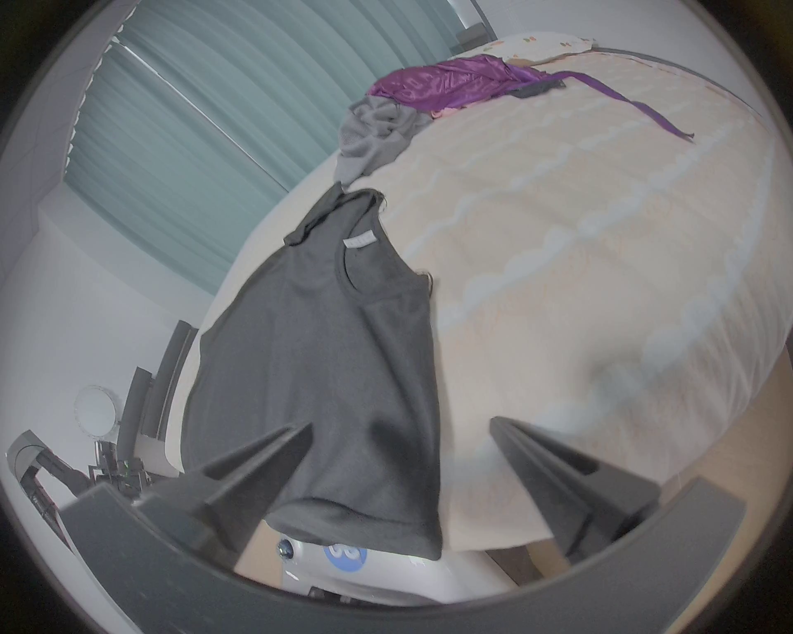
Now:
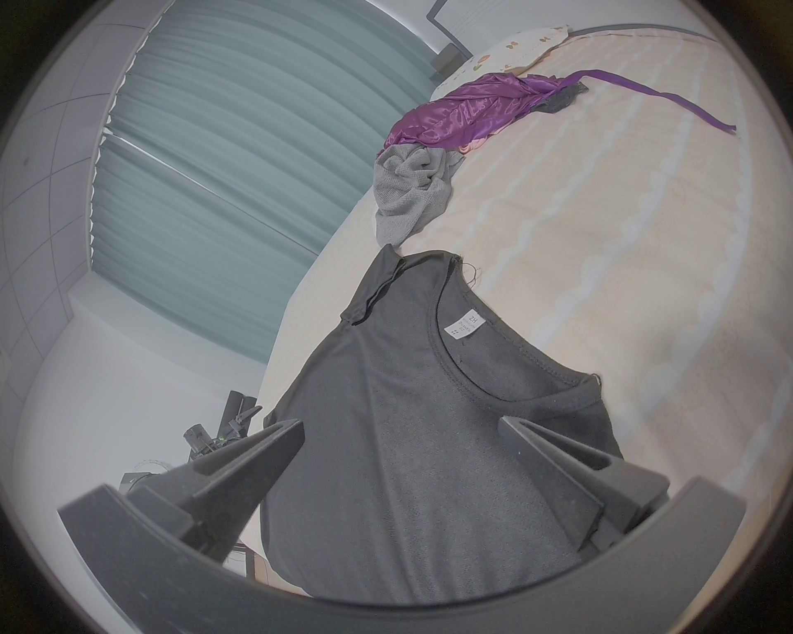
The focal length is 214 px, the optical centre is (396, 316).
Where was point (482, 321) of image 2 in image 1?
[374, 239]
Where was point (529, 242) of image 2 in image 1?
[434, 186]
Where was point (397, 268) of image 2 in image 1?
[336, 201]
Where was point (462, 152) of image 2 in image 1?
[433, 117]
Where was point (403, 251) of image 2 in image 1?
[349, 189]
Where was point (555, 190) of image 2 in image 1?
[476, 151]
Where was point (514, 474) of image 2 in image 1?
[352, 349]
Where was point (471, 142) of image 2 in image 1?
[443, 109]
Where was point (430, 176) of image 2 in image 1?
[391, 129]
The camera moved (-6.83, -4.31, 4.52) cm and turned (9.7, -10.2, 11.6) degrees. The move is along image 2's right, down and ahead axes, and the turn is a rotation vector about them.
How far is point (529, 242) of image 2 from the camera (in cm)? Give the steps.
Match in image 1: (434, 186)
Lens distortion: too large to triangulate
Depth by eye ≈ 16.9 cm
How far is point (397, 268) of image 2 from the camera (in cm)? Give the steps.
Match in image 1: (336, 201)
Lens distortion: too large to triangulate
Depth by eye ≈ 30.9 cm
